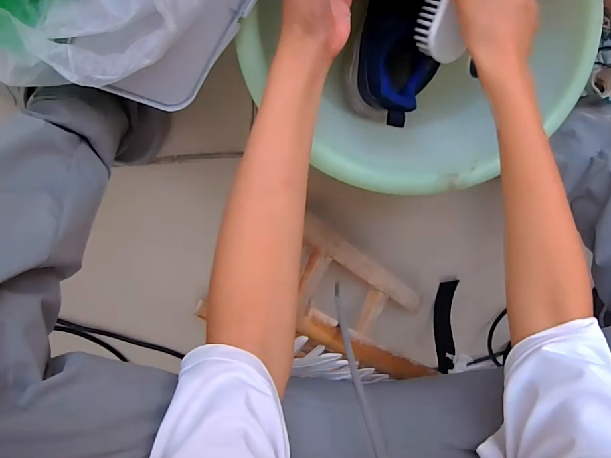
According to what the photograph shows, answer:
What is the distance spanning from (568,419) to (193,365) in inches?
9.35

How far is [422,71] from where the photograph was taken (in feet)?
1.206

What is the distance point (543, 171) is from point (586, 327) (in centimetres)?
12.0

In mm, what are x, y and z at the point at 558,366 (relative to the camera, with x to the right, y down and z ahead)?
(157, 90, 213)

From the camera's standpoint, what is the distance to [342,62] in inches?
16.52

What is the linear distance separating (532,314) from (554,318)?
1.7 cm

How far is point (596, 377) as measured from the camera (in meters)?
0.192

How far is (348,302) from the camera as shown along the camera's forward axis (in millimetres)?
585

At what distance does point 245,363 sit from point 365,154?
0.237 meters

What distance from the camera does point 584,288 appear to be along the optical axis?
251 millimetres

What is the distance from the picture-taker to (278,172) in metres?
0.284

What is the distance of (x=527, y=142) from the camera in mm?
257

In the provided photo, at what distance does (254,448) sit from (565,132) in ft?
1.502

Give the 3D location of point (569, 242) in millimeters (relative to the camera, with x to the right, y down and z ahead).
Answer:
(192, 11, 255)

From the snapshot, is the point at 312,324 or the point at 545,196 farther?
the point at 312,324

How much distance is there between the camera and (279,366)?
0.933 ft

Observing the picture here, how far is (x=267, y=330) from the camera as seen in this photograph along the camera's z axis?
278 millimetres

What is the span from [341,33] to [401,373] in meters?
0.345

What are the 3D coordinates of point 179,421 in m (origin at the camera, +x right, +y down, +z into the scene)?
(-0.078, 0.109, 0.211)
